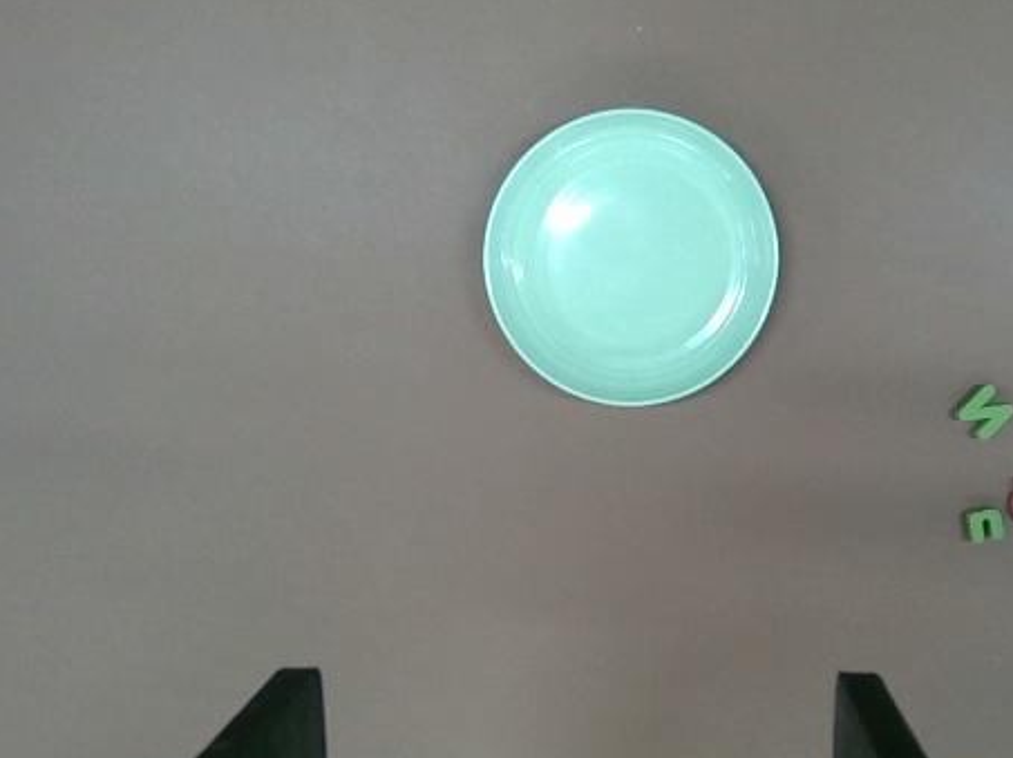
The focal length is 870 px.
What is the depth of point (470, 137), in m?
0.602
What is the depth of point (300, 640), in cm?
66.4
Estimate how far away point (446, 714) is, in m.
0.672
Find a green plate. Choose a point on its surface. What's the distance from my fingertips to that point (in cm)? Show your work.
Where the fingertips would meet: pixel (579, 721), depth ≈ 16.4 cm
Green plate: pixel (631, 256), depth ≈ 60.9 cm
Ahead = object depth - fingertip depth = 60.9 - 16.4 = 44.5 cm
Right of the fingertips ≈ 0.9 cm
Down from the fingertips ≈ -15.9 cm
Straight-line distance = √(ahead² + right² + down²) = √(44.5² + 0.9² + (-15.9)²) = 47.3 cm
